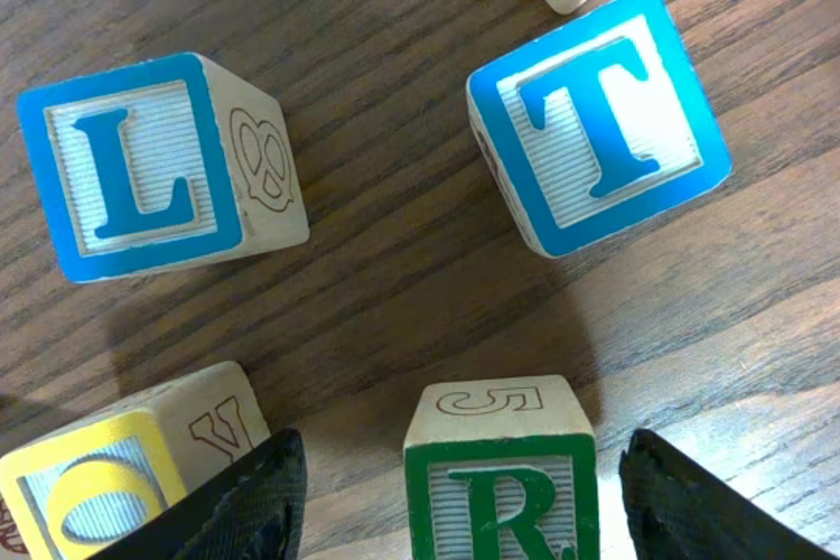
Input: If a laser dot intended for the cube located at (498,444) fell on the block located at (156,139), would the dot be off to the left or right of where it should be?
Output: left
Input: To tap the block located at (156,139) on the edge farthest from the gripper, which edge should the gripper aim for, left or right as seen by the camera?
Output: left
